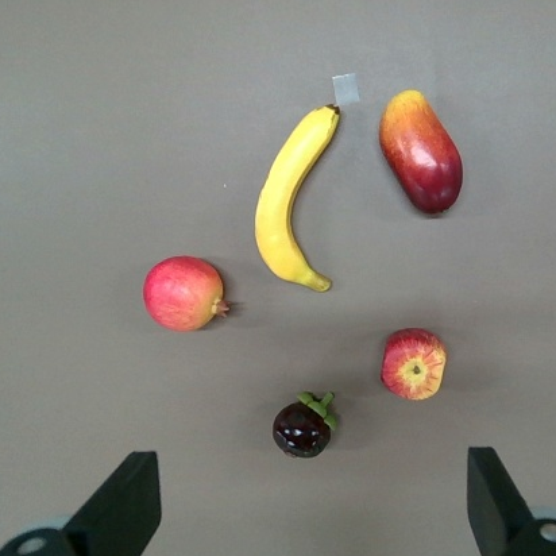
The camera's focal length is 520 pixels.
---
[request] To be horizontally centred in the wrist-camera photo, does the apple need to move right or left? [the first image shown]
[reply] left
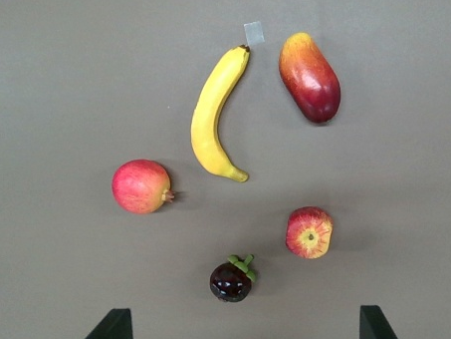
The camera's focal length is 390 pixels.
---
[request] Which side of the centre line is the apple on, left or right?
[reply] right
